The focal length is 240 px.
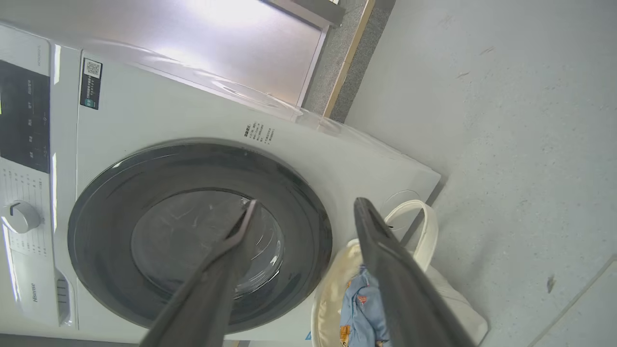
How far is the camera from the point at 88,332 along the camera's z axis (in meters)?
0.527

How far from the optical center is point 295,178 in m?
0.405

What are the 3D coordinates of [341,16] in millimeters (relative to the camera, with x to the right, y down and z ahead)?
(168, -761, 1137)

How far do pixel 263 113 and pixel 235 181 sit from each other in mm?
124

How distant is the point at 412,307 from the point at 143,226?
51.2cm

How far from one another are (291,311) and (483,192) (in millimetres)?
530

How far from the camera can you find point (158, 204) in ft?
1.417

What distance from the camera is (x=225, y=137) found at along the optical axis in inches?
15.33

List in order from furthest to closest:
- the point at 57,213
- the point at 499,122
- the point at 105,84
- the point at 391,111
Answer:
the point at 391,111, the point at 499,122, the point at 57,213, the point at 105,84

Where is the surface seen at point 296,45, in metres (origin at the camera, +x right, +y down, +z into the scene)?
(-0.052, -0.664, 1.222)

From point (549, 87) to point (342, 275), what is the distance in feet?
1.842

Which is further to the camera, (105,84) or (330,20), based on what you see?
(330,20)

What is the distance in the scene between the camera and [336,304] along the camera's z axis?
1.923 ft

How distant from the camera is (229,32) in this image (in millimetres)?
1123

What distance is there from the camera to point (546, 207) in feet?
1.221

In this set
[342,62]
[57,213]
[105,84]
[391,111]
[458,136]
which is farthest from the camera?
[342,62]

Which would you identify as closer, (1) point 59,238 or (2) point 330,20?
(1) point 59,238

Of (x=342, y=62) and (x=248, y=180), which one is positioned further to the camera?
(x=342, y=62)

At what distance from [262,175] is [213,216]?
19.4 cm

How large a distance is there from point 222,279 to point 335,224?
1.522 feet

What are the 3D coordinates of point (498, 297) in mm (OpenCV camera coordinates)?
(338, 220, 400)

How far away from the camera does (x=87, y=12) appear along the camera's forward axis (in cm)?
94.7

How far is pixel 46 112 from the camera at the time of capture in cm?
32.5
